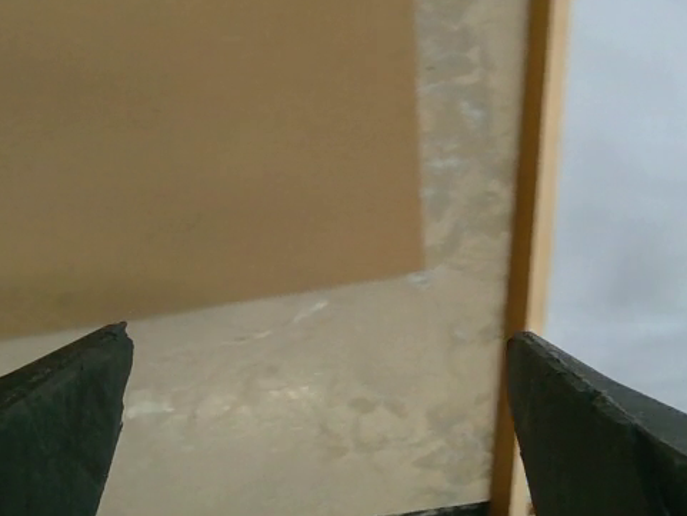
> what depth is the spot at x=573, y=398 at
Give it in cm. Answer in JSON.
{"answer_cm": 10.3}
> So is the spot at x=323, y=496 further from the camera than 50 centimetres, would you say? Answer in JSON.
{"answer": false}
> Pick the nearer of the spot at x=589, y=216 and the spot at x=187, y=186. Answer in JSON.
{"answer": "spot at x=187, y=186"}
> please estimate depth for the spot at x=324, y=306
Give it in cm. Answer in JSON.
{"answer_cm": 32.5}
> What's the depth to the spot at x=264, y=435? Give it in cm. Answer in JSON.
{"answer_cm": 31.7}
